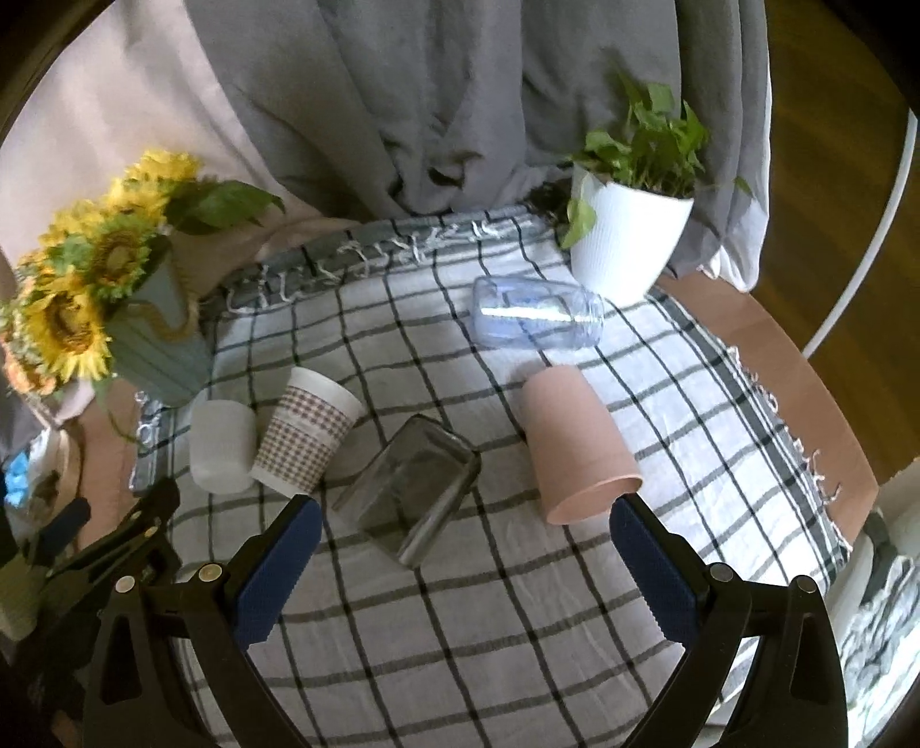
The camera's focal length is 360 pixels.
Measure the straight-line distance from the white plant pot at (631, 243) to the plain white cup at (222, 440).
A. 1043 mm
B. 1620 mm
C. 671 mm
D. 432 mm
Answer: D. 432 mm
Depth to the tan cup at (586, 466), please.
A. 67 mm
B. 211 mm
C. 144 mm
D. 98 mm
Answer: B. 211 mm
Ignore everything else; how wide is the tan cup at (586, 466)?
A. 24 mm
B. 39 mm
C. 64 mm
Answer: C. 64 mm
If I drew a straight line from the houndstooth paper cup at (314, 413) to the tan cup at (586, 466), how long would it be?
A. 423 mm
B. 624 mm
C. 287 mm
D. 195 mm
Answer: D. 195 mm
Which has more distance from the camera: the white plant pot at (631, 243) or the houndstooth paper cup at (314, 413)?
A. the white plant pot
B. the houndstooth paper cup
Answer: A. the white plant pot
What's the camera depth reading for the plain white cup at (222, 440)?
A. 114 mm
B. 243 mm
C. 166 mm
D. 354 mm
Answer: B. 243 mm
